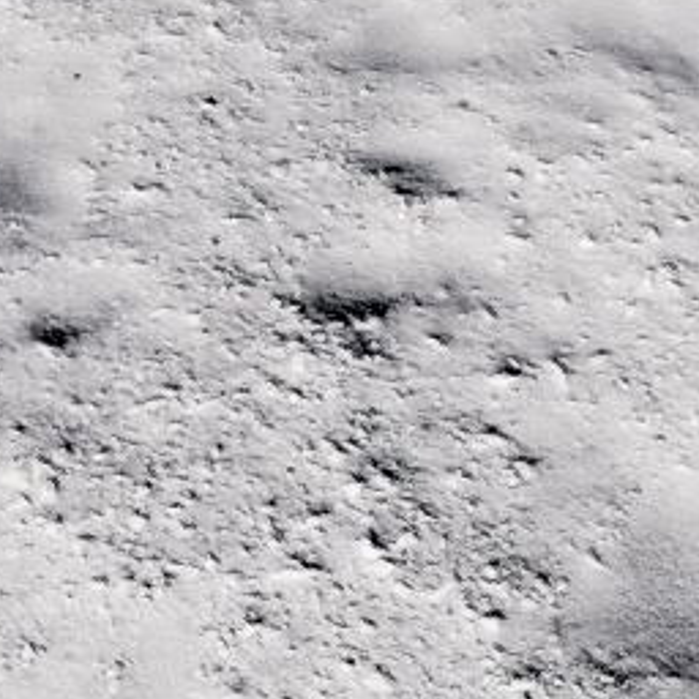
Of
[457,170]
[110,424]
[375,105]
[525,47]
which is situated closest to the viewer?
[110,424]

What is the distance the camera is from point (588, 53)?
5794 mm

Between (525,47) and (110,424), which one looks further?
(525,47)

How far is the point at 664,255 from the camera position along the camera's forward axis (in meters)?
4.44

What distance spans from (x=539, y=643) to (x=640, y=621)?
0.39 m

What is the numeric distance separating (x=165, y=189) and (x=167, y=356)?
4.17 ft

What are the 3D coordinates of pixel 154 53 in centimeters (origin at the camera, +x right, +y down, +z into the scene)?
(-122, -187, 607)

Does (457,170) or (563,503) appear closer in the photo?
(563,503)

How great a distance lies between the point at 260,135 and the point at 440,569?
3.06 m

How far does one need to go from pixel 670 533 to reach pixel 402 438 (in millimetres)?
1183

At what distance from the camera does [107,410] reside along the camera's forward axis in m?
3.97

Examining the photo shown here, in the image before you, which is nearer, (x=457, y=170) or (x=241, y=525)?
(x=241, y=525)

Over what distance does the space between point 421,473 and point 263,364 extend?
958mm

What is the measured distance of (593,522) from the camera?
3.38 metres

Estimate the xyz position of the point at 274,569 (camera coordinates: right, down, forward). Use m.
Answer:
(-0.28, 0.86, 3.35)

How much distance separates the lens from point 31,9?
6.55 meters

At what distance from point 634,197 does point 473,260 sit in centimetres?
103

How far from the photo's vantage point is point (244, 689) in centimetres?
302

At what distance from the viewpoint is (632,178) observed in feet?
16.0

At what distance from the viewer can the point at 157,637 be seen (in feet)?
10.5

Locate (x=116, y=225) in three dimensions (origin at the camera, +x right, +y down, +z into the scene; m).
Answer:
(-1.20, -0.62, 4.88)

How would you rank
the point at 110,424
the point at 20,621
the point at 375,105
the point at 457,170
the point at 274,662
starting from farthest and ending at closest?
1. the point at 375,105
2. the point at 457,170
3. the point at 110,424
4. the point at 20,621
5. the point at 274,662

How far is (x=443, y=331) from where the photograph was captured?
418 cm
